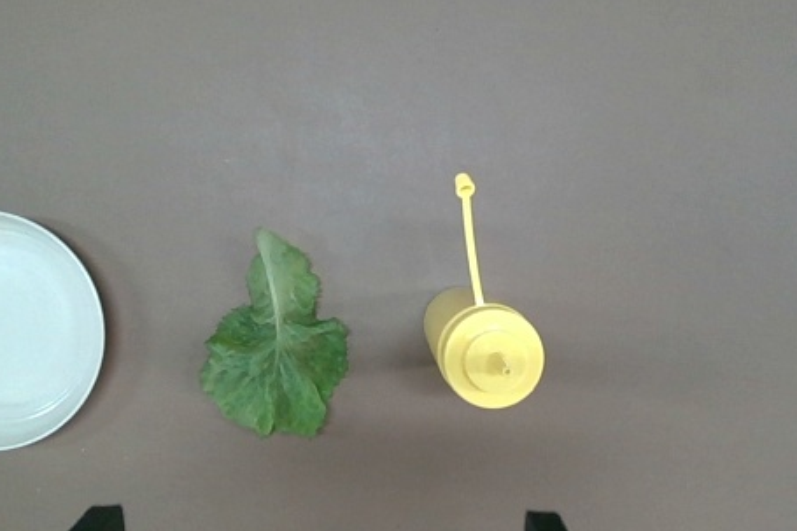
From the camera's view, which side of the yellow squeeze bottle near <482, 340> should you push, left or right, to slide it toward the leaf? right
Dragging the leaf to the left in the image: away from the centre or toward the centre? away from the centre
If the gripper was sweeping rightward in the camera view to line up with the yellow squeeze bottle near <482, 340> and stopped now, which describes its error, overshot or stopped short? stopped short
